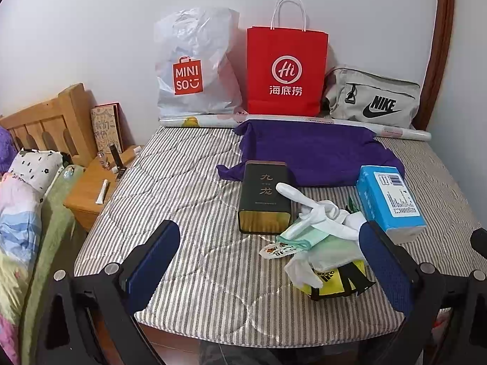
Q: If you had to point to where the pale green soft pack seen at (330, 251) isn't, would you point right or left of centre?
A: left
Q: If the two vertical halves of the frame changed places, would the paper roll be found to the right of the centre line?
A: no
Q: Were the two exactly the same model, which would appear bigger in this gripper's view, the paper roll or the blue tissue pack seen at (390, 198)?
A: the blue tissue pack
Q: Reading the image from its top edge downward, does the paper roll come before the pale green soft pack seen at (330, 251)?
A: yes
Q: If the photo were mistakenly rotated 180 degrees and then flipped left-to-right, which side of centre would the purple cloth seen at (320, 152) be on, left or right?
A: right
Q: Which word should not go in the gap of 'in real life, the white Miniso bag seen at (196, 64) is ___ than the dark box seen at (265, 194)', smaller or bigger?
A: smaller
